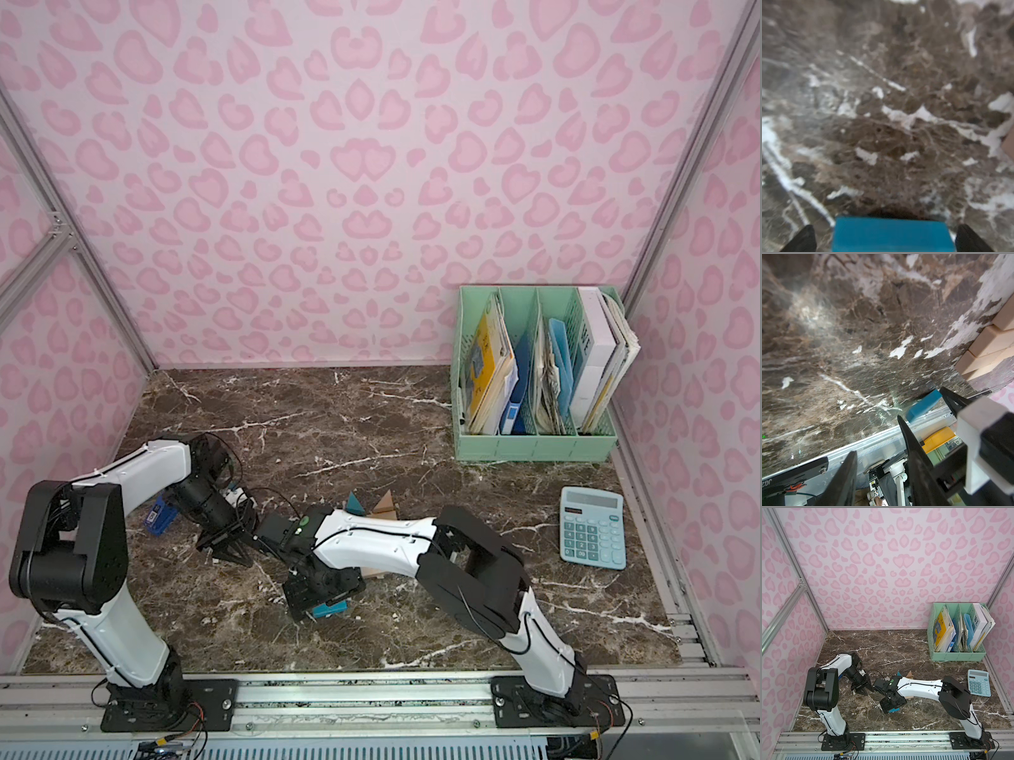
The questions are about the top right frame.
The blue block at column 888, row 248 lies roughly 1.2cm from the fingertips.
